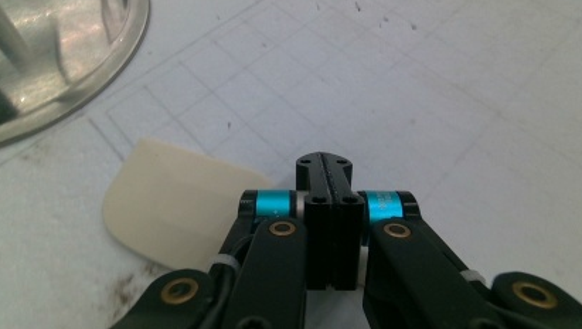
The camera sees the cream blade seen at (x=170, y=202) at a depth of 0.11m.
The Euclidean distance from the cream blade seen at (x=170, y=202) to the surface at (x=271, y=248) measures 0.07m.
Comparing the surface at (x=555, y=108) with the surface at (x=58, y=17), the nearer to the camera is the surface at (x=555, y=108).
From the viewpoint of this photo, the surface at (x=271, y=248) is 0.06m away.
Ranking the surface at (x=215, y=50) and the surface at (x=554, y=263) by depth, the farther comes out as the surface at (x=215, y=50).
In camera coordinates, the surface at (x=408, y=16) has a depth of 0.16m.
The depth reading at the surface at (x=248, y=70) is 0.14m.
